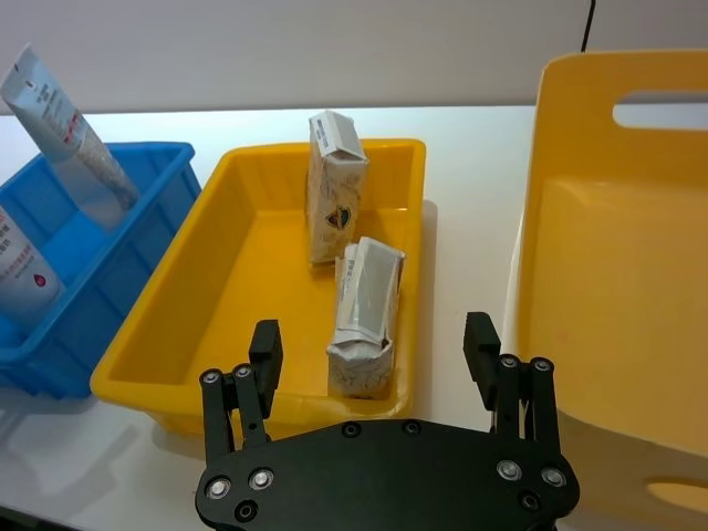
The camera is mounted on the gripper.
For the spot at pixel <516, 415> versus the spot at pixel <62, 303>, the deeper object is the spot at pixel <62, 303>.
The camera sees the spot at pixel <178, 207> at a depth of 40.3 cm.
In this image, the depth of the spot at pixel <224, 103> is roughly 60.4 cm.
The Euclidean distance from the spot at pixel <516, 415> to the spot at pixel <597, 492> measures 10.4 cm.
